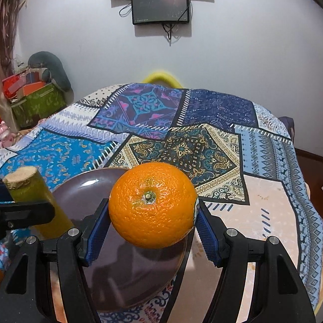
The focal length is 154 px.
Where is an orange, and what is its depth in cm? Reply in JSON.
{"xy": [152, 205], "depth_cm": 8.8}
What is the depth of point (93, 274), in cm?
12.4
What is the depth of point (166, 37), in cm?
81.2
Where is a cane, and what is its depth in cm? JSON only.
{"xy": [32, 196], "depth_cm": 8.5}
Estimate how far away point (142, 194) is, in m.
0.09
